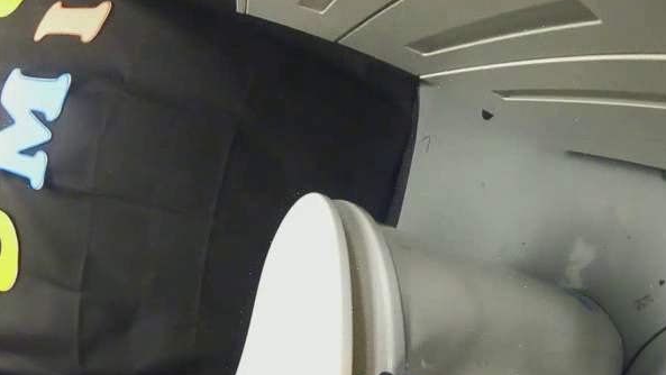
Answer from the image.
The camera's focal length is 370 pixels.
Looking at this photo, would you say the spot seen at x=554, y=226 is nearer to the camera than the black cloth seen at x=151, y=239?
yes
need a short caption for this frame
Letter cutouts on dark fabric beside grey panels
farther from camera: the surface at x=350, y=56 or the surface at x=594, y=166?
surface at x=350, y=56
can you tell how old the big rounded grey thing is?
no, can't tell its age from a photo
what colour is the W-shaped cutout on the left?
light blue
